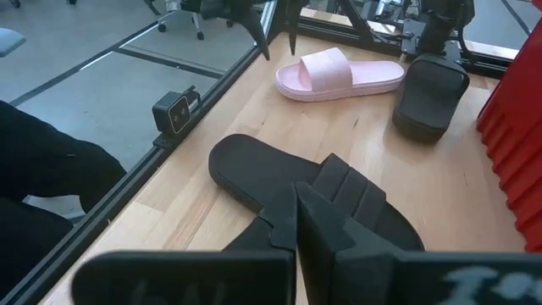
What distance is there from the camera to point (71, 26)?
2.58m

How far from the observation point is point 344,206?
0.26 m

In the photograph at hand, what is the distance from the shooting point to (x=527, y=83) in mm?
354

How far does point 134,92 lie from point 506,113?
201.6 centimetres

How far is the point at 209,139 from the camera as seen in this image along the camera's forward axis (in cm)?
40.8

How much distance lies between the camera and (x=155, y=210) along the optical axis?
12.64 inches

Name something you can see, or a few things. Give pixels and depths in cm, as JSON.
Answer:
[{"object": "black slide", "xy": [332, 176], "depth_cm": 27.7}]

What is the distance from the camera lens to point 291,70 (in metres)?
0.51

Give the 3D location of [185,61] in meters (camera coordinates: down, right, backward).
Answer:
(-0.733, -0.692, -2.222)

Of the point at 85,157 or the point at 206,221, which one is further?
the point at 85,157

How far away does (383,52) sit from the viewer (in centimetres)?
63.2

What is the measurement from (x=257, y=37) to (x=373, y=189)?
27.0 cm

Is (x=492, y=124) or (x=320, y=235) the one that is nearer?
(x=320, y=235)

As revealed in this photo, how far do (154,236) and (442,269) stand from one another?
0.31 m

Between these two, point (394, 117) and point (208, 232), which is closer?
point (208, 232)

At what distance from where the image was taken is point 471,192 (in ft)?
1.19

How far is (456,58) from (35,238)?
0.84 meters

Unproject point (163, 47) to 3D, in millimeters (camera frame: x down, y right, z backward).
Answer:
(-912, -926, -2377)
